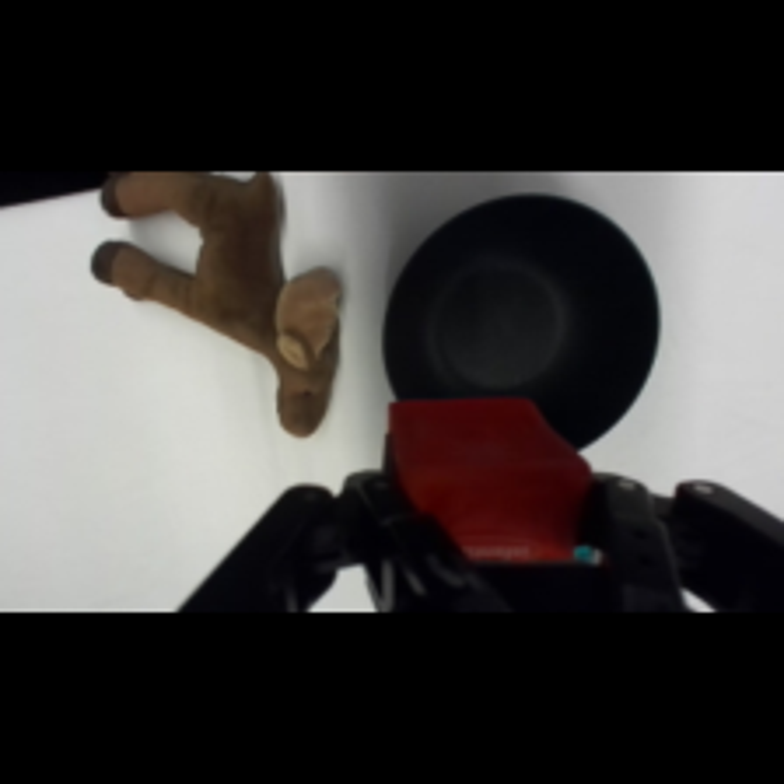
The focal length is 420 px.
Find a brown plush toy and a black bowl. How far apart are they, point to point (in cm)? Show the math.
Brown plush toy: at (239, 288), depth ~ 30.1 cm
Black bowl: at (544, 299), depth ~ 32.4 cm
Gap across the image ~ 22.5 cm
Depth gap = 32.4 - 30.1 = 2.3 cm
Straight-line distance = sqrt(gap across the image**2 + depth gap**2) = sqrt(22.5**2 + 2.3**2) = 22.6 cm
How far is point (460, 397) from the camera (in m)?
0.341
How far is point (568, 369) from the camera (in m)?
0.330
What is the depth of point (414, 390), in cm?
31.2
